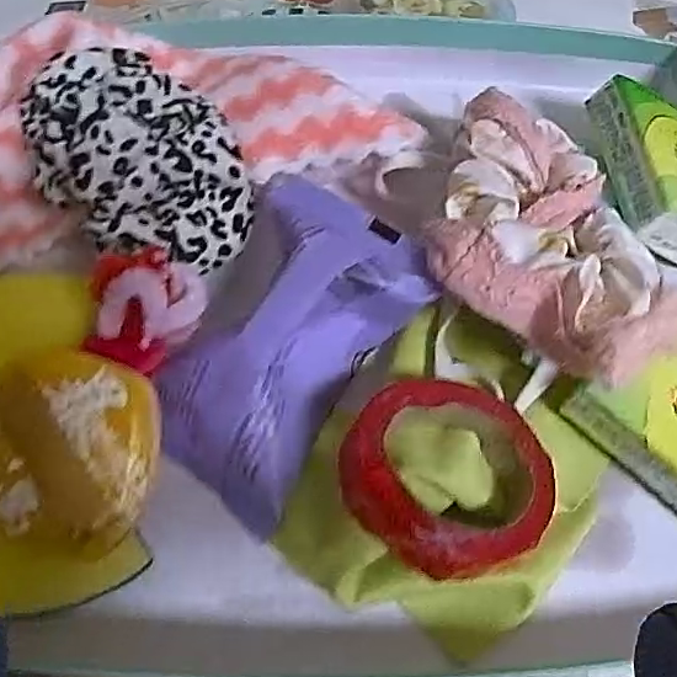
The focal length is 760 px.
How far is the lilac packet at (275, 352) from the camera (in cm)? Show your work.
Physical span: about 8.9 cm
Endpoints: (192, 472), (370, 217)
Apparent span = sqrt((370 - 192)^2 + (472 - 217)^2) = 311 px
Distance = focal length * physical span / apparent span = 760 * 8.9 / 311 = 21.7 cm
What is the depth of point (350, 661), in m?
0.197
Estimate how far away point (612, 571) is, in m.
0.206
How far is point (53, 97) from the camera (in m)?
0.221
